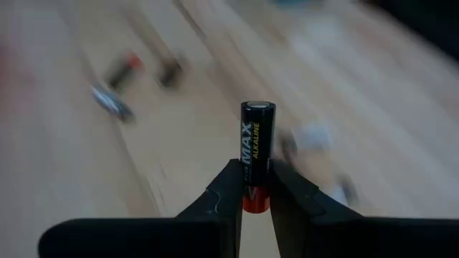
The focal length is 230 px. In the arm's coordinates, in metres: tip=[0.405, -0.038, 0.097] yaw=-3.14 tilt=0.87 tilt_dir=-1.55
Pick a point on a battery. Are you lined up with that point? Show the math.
Battery: at (257, 110)
Spot straight below the gripper: (254, 169)
Offset right in the image ≈ 0.000 m
Offset up in the image ≈ 0.012 m
Image right, in the arm's axes = (cos(yaw), sin(yaw)) = (cos(-3.14), sin(-3.14)) = (-1.000, -0.002)
Image up, in the arm's axes = (-sin(yaw), cos(yaw)) = (0.002, -1.000)
Move = offset right × image right + offset up × image up = 0.000 × (-1.000, -0.002) + 0.012 × (0.002, -1.000) = (0.000, -0.012) m
Goal = tip + move = (0.405, -0.038) + (0.000, -0.012) = (0.405, -0.050) m
Length of the move = √(0.000² + (-0.012)²) = 0.012 m
Lined up (within 0.02 m)? 0.012 < 0.02, so yes
